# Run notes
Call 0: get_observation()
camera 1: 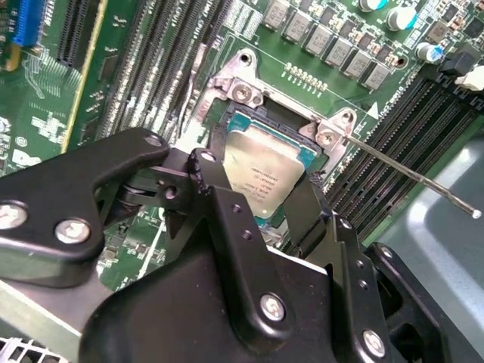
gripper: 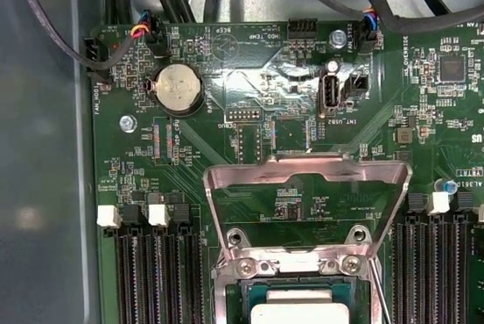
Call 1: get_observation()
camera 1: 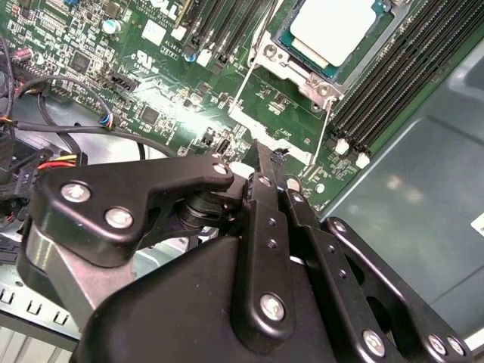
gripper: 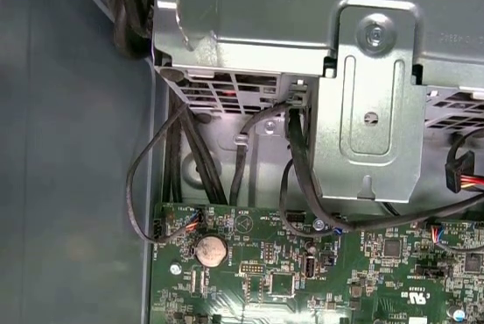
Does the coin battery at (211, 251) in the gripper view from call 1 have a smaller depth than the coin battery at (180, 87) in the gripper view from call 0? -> no
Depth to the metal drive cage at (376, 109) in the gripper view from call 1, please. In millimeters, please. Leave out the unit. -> 151
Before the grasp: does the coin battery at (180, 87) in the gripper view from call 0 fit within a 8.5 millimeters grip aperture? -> no
